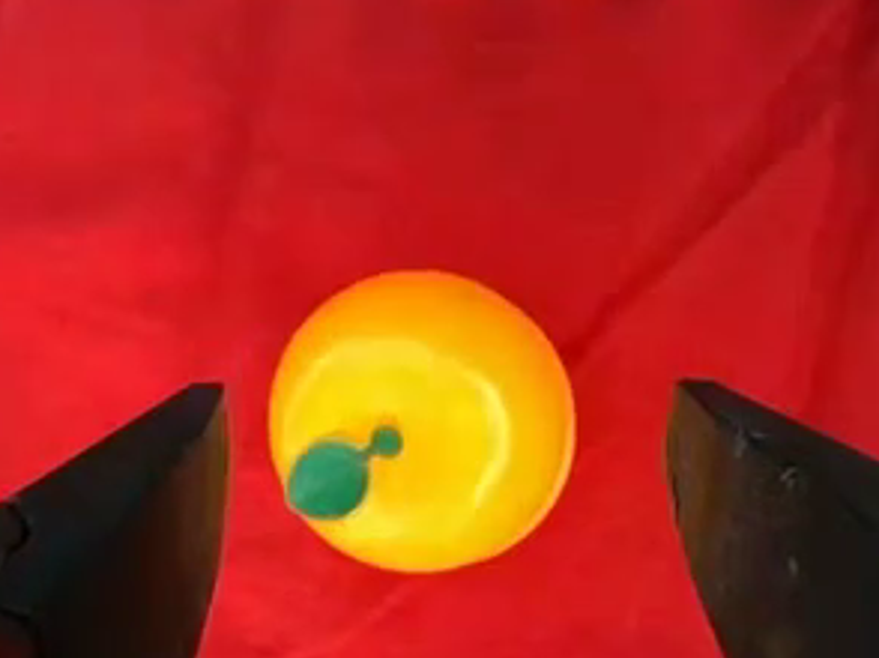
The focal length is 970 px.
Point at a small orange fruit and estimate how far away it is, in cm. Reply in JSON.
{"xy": [420, 423], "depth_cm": 15.1}
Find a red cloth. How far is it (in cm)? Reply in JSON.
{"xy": [124, 109], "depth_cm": 22.0}
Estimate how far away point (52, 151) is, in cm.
22.4
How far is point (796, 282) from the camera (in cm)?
17.8
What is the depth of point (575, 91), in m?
0.19
